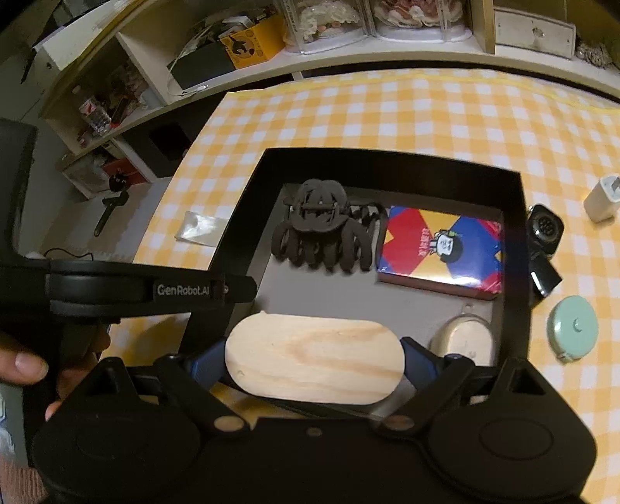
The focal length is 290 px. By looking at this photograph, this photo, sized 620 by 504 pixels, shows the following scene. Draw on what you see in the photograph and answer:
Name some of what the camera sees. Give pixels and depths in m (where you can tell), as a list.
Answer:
- beige case [463, 337]: 0.151 m
- black box [388, 161]: 0.192 m
- black smartwatch [544, 248]: 0.182 m
- white charger plug [603, 197]
- oval wooden block [314, 356]: 0.115 m
- colourful card box [441, 250]: 0.195 m

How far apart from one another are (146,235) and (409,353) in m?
0.310

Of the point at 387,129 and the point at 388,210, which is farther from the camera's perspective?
the point at 387,129

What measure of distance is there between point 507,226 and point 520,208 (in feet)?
0.102

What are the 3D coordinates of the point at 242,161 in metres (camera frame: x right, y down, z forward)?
(-0.086, -0.127, 0.314)

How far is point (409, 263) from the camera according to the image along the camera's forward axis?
7.82 inches

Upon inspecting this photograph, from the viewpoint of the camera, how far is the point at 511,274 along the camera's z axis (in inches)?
6.30

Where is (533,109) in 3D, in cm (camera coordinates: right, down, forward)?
(25.3, -18.6, 22.5)

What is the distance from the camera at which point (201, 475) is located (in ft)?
0.128

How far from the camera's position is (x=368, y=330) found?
12.0cm

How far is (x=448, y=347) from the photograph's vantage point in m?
0.153

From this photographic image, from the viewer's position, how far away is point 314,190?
0.681ft

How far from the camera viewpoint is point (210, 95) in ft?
1.750

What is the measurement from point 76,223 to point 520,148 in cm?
163.9

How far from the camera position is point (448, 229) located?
0.655ft

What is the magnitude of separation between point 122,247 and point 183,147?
371 millimetres

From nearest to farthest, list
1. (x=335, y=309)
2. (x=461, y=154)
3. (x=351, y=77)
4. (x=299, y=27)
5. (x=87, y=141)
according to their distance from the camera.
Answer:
(x=335, y=309), (x=461, y=154), (x=351, y=77), (x=299, y=27), (x=87, y=141)

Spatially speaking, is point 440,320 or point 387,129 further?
point 387,129
